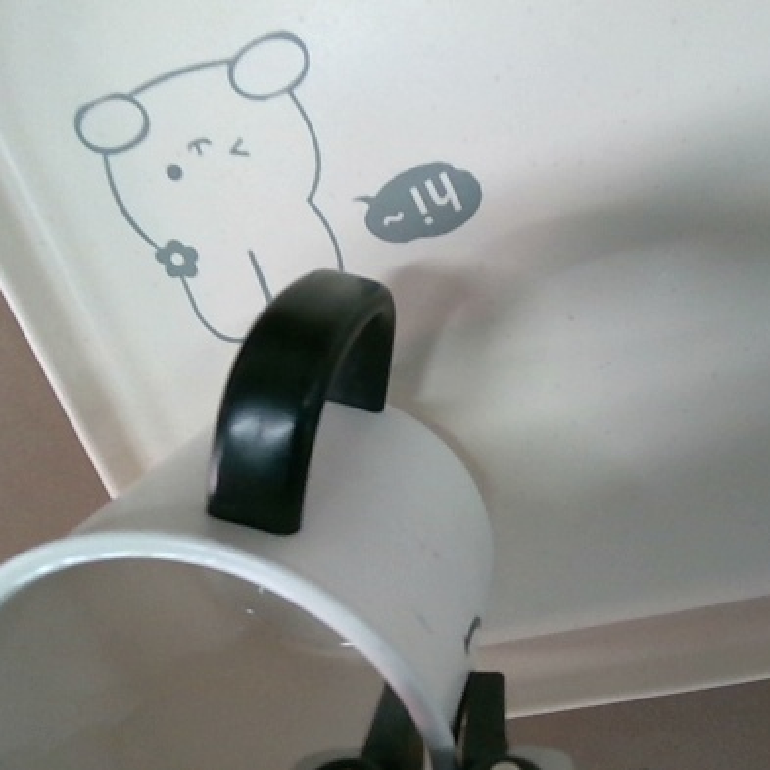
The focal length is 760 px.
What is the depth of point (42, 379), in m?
0.203
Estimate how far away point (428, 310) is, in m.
0.183
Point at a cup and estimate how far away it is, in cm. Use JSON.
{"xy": [175, 643], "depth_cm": 18.5}
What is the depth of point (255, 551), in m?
0.118
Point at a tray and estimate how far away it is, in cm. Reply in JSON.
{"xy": [735, 236], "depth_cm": 16.9}
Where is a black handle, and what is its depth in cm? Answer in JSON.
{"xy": [318, 345], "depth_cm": 12.1}
